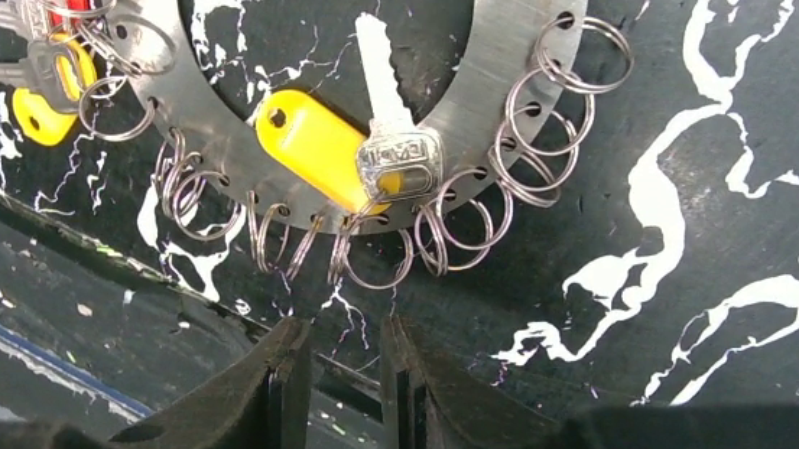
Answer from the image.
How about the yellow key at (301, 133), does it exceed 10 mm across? Yep
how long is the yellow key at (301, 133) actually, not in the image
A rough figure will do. around 4 cm
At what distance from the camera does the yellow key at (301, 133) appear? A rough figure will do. Looks like 17 cm.
